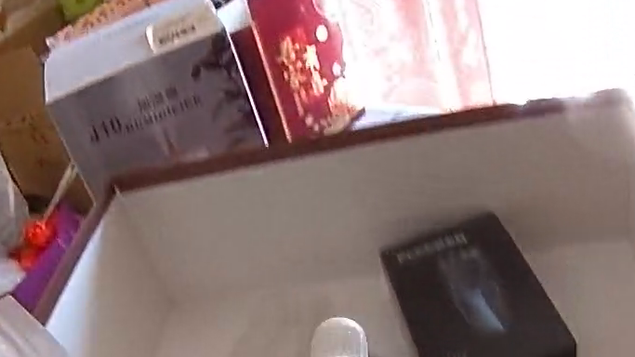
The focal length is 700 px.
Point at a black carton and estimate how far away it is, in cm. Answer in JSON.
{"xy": [477, 323], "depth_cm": 36.6}
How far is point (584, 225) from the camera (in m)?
0.440
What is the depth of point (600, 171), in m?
0.413
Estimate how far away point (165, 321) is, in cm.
50.1
